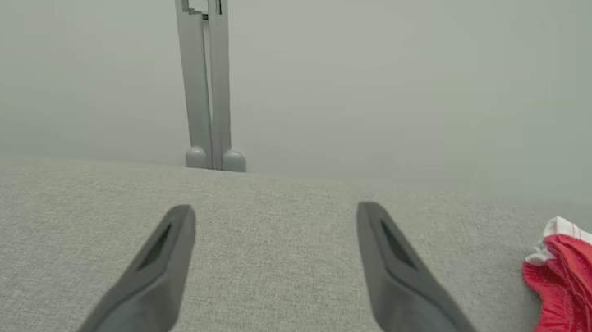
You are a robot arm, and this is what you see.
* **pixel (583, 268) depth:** 0.26 m
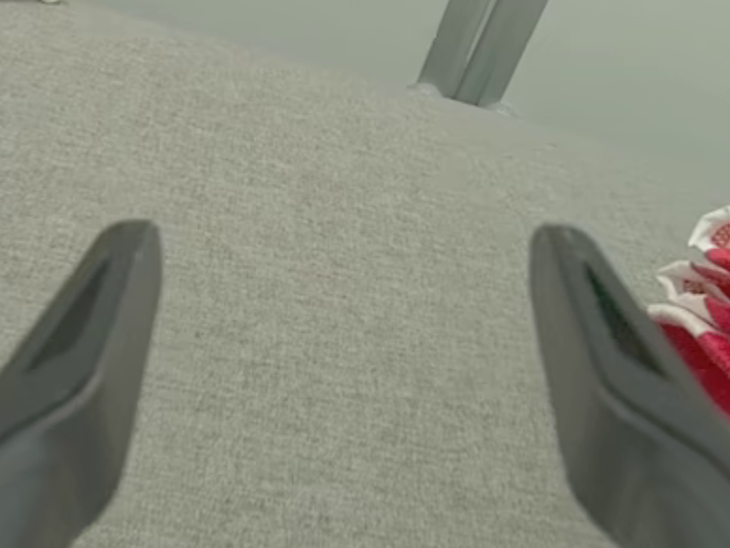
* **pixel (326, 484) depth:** 0.23 m
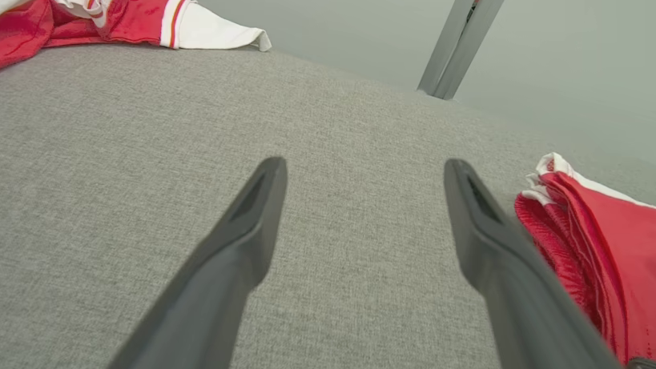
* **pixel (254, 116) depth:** 0.30 m
